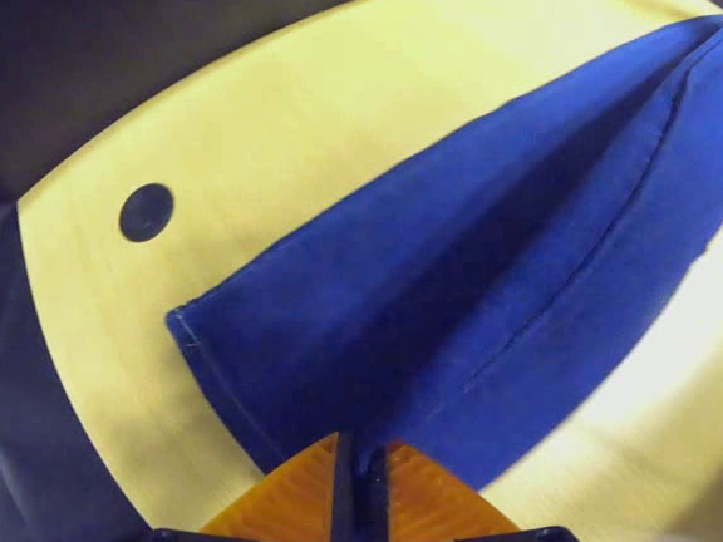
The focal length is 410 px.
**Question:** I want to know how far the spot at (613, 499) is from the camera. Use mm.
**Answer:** The camera is 185 millimeters from the spot at (613, 499).

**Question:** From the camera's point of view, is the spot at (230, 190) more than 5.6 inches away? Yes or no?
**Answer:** yes

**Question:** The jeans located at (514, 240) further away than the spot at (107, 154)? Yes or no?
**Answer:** no

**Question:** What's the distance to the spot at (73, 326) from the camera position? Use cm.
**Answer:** Its depth is about 26 centimeters.

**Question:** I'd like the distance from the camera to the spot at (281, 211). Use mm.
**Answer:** Close to 266 millimeters.

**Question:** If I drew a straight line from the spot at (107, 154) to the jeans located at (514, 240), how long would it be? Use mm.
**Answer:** About 343 millimeters, straight-line.

